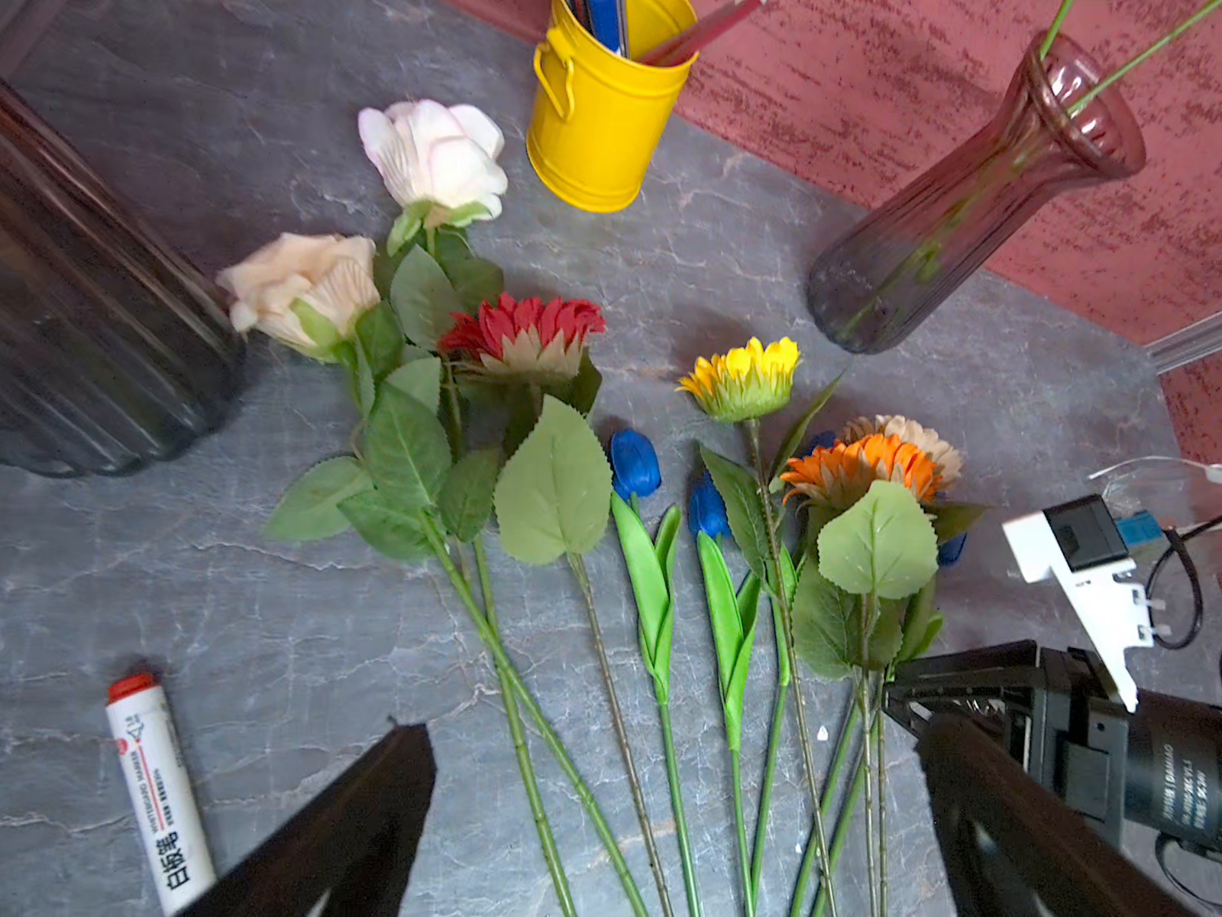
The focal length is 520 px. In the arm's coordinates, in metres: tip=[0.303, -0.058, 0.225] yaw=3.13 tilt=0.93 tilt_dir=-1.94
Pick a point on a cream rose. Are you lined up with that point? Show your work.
Cream rose: at (299, 269)
Spot straight below the gripper: (513, 700)
Error right in the picture ≈ -0.127 m
Error up in the picture ≈ 0.184 m
Picture right, in the arm's axes = (cos(yaw), sin(yaw)) = (cos(3.13), sin(3.13)) = (-1.000, 0.012)
Picture up, in the arm's axes = (-sin(yaw), cos(yaw)) = (-0.012, -1.000)
Move = error right × picture right + error up × picture up = -0.127 × (-1.000, 0.012) + 0.184 × (-0.012, -1.000) = (0.125, -0.186) m
Goal = tip + move = (0.303, -0.058) + (0.125, -0.186) = (0.428, -0.244) m
Distance to move = √(0.125² + (-0.186)²) = 0.224 m
Lined up (within 0.02 m)? 0.224 ≥ 0.02, so no
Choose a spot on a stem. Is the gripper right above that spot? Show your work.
Stem: at (574, 558)
Spot straight below the gripper: (513, 700)
Error right in the picture ≈ 0.024 m
Error up in the picture ≈ 0.070 m
Picture right, in the arm's axes = (cos(yaw), sin(yaw)) = (cos(3.13), sin(3.13)) = (-1.000, 0.012)
Picture up, in the arm's axes = (-sin(yaw), cos(yaw)) = (-0.012, -1.000)
Move = error right × picture right + error up × picture up = 0.024 × (-1.000, 0.012) + 0.070 × (-0.012, -1.000) = (-0.025, -0.070) m
Goal = tip + move = (0.303, -0.058) + (-0.025, -0.070) = (0.278, -0.128) m
Distance to move = √((-0.025)² + (-0.070)²) = 0.074 m
Lined up (within 0.02 m)? 0.074 ≥ 0.02, so no
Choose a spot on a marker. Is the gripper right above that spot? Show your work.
Marker: at (157, 778)
Spot straight below the gripper: (513, 700)
Error right in the picture ≈ -0.136 m
Error up in the picture ≈ -0.023 m
Picture right, in the arm's axes = (cos(yaw), sin(yaw)) = (cos(3.13), sin(3.13)) = (-1.000, 0.012)
Picture up, in the arm's axes = (-sin(yaw), cos(yaw)) = (-0.012, -1.000)
Move = error right × picture right + error up × picture up = -0.136 × (-1.000, 0.012) + (-0.023) × (-0.012, -1.000) = (0.136, 0.021) m
Goal = tip + move = (0.303, -0.058) + (0.136, 0.021) = (0.439, -0.037) m
Distance to move = √(0.136² + 0.021²) = 0.138 m
Lined up (within 0.02 m)? 0.138 ≥ 0.02, so no
